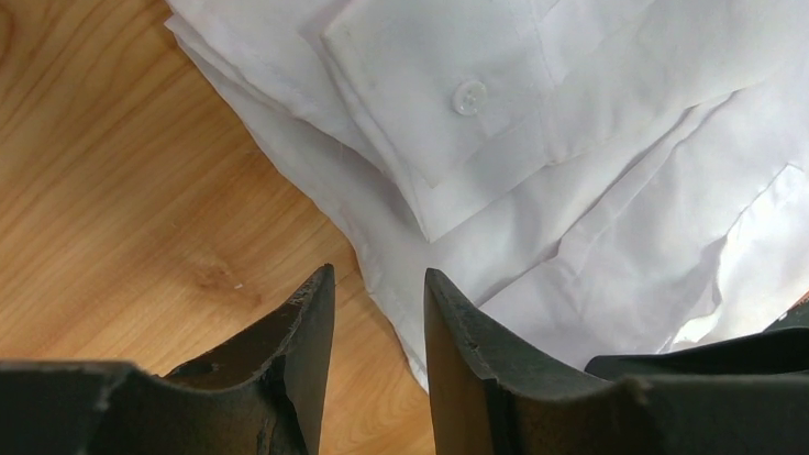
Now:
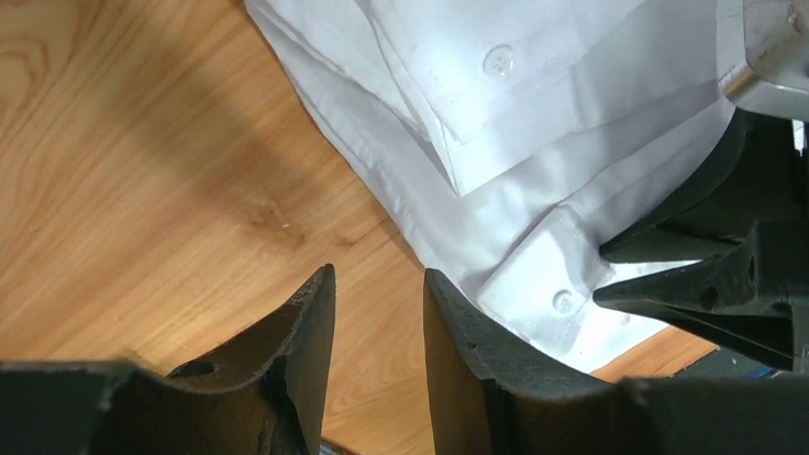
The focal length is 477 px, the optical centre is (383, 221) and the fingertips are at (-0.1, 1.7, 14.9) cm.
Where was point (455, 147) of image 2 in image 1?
[423, 190]
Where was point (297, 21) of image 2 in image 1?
[233, 55]
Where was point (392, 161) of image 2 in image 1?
[357, 205]
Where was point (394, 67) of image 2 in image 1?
[351, 105]
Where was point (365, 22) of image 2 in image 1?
[313, 56]
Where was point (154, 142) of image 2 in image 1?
[80, 202]
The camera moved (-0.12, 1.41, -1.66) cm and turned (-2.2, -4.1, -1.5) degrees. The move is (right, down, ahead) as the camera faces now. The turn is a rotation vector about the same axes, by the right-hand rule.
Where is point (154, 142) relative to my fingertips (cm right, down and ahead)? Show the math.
Same point in image 1: (80, 202)
Lens distortion: small
Corrected for the turn = (80, 202) rotated by (2.2, 4.1, 1.5) degrees = (126, 178)
Disparity in y = 178 − 142 = 36 px
Pixels from centre = 178 − 221 = -43 px
Depth = (focal length × move down − pixels from centre × move ahead) / disparity = (477 × 1.41 − (-43) × (-1.66)) / 36 = (672.57 − 71.38) / 36 = 601.19 / 36 = 16.7 cm
Right of the camera = (x − centre x) × depth / focal length = (154 − 383) × 16.7 / 477 = -8.0 cm
Down from the camera = (y − centre y) × depth / focal length = (142 − 221) × 16.7 / 477 = -2.8 cm
From the fingertips = (right, down, depth) − fingertips = (-8.0, -2.8, 16.7) − (-0.1, 1.7, 14.9) = (-7.9, -4.5, 1.8) cm
Between the fingers? no
